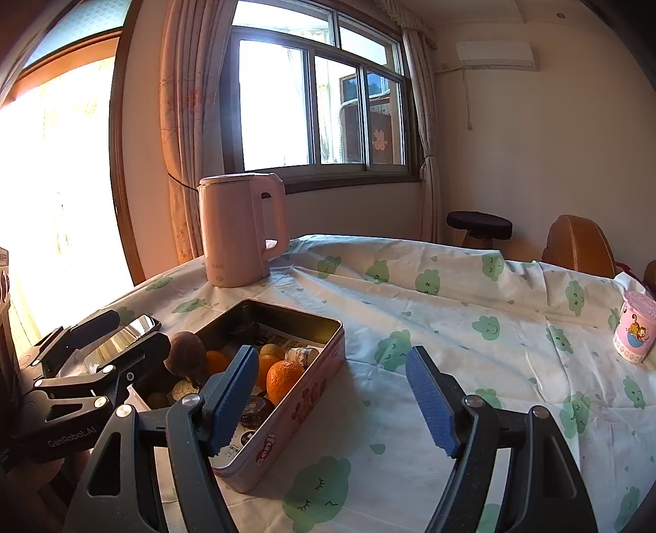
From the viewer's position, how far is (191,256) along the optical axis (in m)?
0.95

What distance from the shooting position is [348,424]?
19.9 cm

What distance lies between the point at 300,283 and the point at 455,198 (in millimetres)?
2355

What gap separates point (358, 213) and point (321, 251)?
132.1 cm

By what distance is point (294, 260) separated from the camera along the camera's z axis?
1.703 ft

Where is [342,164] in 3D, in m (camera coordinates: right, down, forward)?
(0.077, -0.815, 1.599)

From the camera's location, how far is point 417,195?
2.17 m

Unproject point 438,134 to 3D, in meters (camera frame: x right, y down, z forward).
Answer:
(1.090, -1.500, 2.064)

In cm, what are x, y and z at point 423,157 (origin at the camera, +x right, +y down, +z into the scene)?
(86.5, -117.4, 203.7)

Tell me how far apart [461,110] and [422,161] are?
73.9cm

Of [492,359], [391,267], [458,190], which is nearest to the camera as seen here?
[492,359]

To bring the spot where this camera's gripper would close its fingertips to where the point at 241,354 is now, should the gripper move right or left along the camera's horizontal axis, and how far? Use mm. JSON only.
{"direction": "left", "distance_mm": 42}

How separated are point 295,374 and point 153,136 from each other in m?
1.12

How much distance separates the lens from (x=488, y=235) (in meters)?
1.69

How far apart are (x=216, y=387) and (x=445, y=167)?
2698 mm

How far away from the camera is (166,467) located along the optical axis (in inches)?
5.51

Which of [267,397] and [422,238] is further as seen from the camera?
[422,238]

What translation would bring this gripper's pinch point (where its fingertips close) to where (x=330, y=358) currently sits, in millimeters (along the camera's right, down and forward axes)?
(-1, 38, 112)

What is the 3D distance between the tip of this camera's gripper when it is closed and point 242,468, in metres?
0.11

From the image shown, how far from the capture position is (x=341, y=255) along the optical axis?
486mm

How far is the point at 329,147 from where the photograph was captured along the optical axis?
154.0cm

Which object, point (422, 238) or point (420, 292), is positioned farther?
point (422, 238)

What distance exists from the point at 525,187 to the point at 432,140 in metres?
0.98

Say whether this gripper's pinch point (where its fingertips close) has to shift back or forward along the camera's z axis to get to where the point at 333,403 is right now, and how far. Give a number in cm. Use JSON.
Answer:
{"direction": "forward", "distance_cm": 9.4}

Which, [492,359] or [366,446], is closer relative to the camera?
[366,446]

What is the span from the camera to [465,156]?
1975 millimetres

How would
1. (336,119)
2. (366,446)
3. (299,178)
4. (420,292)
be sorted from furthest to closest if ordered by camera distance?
(336,119) > (299,178) > (420,292) > (366,446)
